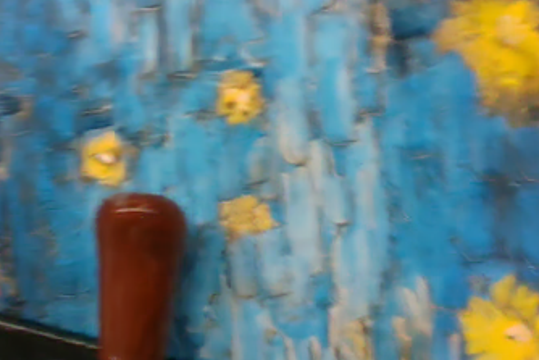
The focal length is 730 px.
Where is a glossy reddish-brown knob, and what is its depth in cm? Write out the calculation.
Position in the image: (141, 221)
Edges: (100, 280), (178, 280)
Span in pixels = 178 − 100 = 78 px
Real span ≈ 3.3 cm
Distance = focal length × real span / span in pixels = 730 × 3.3 / 78 = 30.9 cm
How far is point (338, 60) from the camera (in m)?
0.320
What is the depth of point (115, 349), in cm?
30.5
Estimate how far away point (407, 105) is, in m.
0.314
